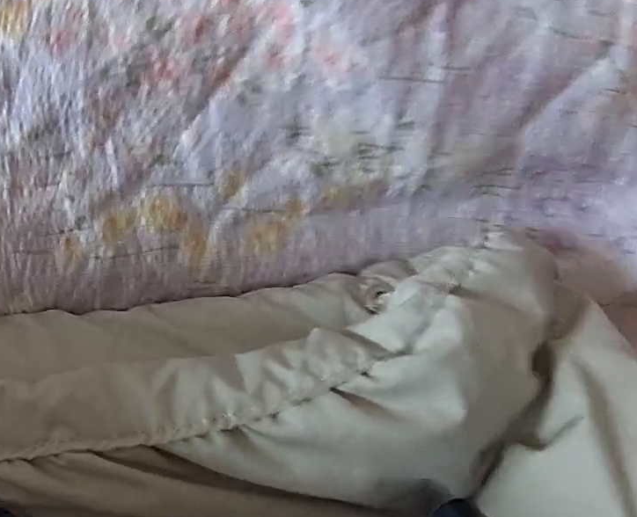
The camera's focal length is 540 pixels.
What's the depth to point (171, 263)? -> 135 mm
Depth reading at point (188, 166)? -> 129 mm
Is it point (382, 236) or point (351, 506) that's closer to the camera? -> point (351, 506)
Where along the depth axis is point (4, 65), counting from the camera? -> 111 mm
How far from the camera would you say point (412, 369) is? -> 105 mm
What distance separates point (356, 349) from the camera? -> 111 mm
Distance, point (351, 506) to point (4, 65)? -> 132 mm
